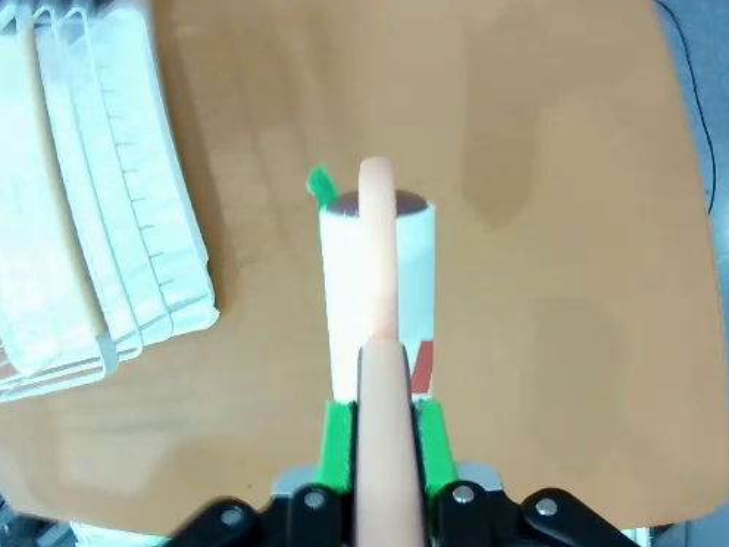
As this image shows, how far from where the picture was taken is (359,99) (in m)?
0.381

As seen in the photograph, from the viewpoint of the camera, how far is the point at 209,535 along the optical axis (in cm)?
9.6

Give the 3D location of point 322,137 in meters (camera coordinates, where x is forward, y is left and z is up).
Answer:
(0.400, 0.033, 0.104)

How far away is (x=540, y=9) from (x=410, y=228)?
0.753 feet

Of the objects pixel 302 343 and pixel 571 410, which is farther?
pixel 302 343

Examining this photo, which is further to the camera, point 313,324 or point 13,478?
point 13,478

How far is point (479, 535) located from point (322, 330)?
35.9 centimetres

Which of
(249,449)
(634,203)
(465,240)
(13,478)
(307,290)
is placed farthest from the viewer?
(13,478)

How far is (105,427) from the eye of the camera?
2.000 ft

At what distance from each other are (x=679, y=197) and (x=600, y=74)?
3.95 inches

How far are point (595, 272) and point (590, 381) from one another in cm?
8.6

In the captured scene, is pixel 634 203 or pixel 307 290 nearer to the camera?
pixel 634 203

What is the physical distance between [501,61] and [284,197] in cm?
19.9

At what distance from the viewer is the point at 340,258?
0.193 metres

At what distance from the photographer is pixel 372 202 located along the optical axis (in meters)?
0.180

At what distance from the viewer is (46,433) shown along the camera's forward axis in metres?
0.683

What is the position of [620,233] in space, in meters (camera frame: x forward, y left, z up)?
(0.340, -0.178, 0.030)

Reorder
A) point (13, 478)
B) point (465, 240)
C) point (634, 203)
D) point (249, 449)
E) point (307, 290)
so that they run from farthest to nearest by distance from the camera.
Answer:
point (13, 478)
point (249, 449)
point (307, 290)
point (465, 240)
point (634, 203)

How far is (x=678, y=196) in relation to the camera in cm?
31.8

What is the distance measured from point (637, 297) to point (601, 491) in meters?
0.175

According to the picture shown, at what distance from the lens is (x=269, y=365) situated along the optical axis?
18.87 inches

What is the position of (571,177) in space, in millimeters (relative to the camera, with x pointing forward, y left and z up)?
(343, -141, 68)

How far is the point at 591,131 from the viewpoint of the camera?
12.96 inches
